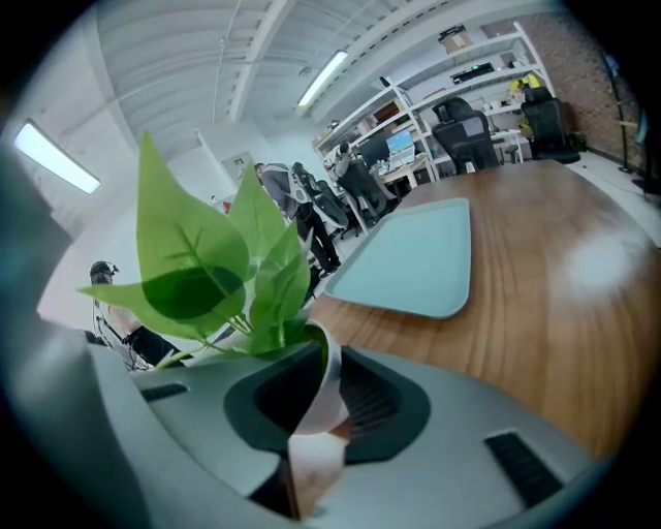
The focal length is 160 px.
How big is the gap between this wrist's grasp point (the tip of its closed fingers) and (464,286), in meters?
0.179

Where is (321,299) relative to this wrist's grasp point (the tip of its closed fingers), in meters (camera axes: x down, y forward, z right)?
(0.022, 0.205, -0.010)

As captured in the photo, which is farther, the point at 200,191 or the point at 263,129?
the point at 263,129

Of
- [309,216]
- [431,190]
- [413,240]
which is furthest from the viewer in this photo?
[309,216]

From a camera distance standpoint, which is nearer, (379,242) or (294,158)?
(379,242)

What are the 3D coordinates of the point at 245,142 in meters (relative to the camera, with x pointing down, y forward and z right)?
(-1.928, 1.940, -1.354)

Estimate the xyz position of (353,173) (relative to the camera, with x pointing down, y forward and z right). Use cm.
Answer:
(-92.8, 147.5, 24.6)

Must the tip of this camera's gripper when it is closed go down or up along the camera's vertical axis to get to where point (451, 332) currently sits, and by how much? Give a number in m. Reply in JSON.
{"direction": "down", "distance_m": 0.022}

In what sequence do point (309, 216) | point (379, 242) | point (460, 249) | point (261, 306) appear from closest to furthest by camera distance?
point (261, 306) → point (460, 249) → point (379, 242) → point (309, 216)

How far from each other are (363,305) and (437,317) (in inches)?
4.38

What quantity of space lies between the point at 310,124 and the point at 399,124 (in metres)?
2.155

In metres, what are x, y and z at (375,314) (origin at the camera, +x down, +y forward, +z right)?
(0.075, 0.213, 0.066)

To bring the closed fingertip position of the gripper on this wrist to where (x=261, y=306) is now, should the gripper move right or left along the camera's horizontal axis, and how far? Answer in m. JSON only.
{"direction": "left", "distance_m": 0.043}

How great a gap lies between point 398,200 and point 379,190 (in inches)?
10.50

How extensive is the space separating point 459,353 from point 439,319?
46 millimetres

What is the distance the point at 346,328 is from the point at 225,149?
9.428 feet

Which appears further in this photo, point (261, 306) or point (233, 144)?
point (233, 144)

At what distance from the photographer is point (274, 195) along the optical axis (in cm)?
143.4

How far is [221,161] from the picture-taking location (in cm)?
176.5

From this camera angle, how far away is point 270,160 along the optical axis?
218.1cm

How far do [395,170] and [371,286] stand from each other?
1.747 m

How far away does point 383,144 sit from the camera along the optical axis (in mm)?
1887

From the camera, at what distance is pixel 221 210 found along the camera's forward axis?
59.79 inches

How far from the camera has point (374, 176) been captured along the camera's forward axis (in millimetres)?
1461

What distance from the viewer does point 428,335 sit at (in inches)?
5.80

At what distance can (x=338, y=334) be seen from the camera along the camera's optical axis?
0.717ft

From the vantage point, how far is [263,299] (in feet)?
0.351
